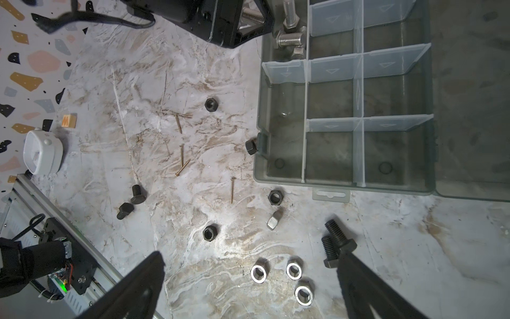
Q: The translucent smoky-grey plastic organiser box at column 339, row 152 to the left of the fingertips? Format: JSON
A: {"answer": false}
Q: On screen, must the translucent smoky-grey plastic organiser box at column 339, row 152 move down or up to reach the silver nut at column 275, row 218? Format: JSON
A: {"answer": "down"}
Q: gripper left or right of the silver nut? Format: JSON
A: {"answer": "left"}
